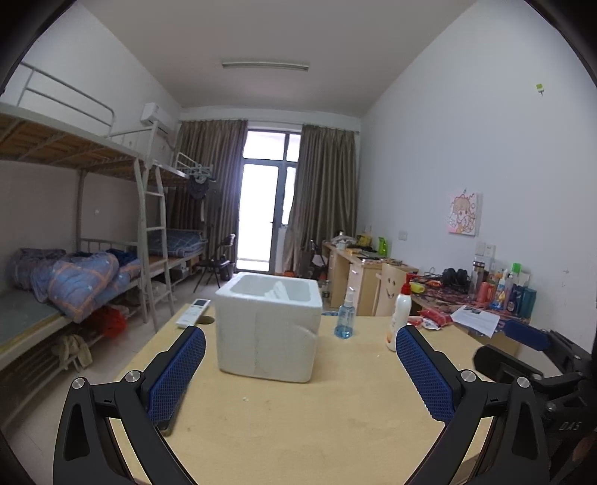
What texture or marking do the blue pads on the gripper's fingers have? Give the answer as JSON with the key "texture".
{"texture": "small raised dots or a fine grid"}

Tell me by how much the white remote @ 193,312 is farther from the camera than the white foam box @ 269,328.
roughly 0.21 m

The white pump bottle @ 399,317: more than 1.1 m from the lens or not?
no

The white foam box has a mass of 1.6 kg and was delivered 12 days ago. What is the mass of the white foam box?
The white foam box has a mass of 1.6 kg.

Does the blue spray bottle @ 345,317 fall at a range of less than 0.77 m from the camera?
yes

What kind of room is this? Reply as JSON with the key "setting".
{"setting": "dorm room"}

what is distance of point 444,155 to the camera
roughly 1.49 m

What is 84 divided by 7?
It's 12.

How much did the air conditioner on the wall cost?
Can't tell from the photo.

